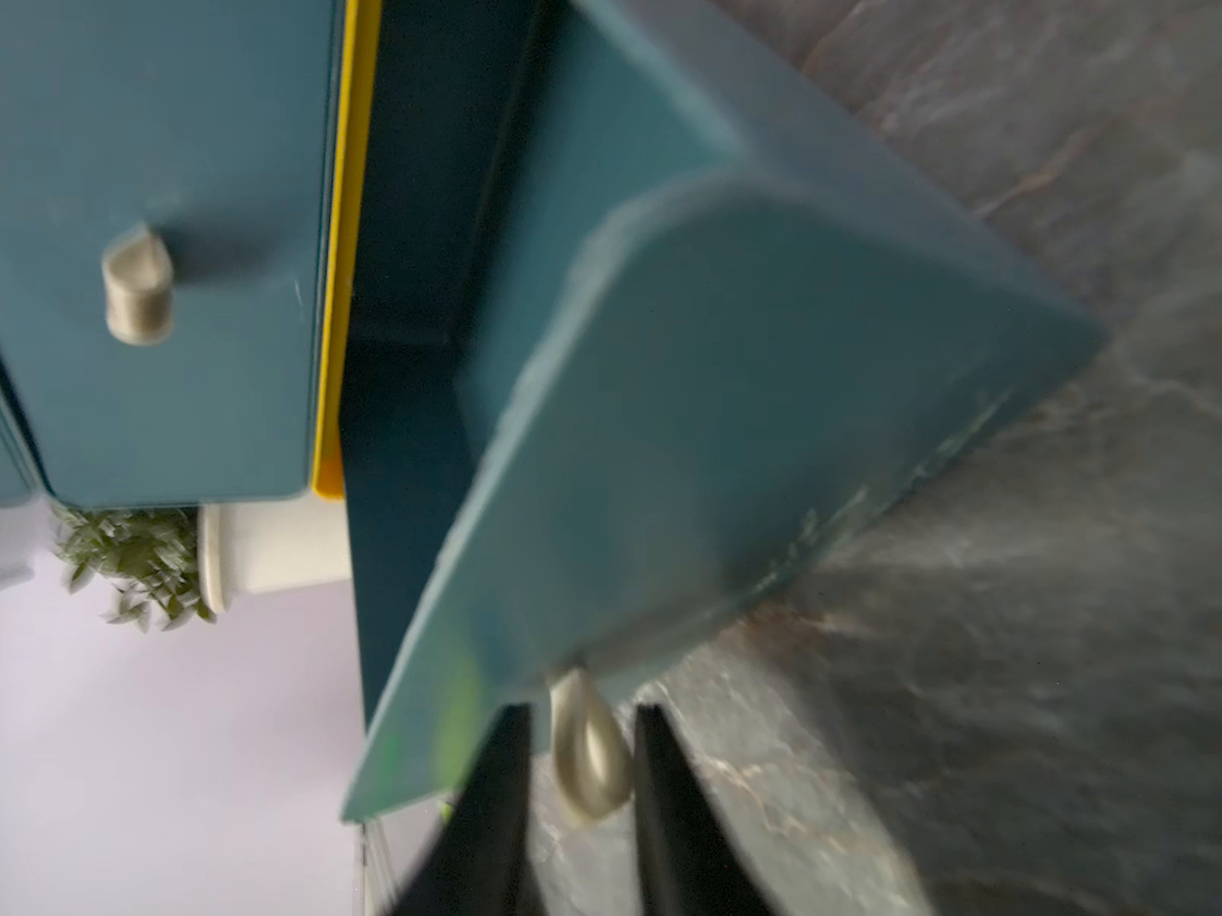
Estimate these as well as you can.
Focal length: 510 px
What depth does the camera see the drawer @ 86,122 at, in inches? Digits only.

3.9

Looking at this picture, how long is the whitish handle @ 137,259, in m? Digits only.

0.025

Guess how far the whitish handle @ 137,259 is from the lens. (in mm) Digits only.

112

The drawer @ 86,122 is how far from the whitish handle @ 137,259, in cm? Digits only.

2.4

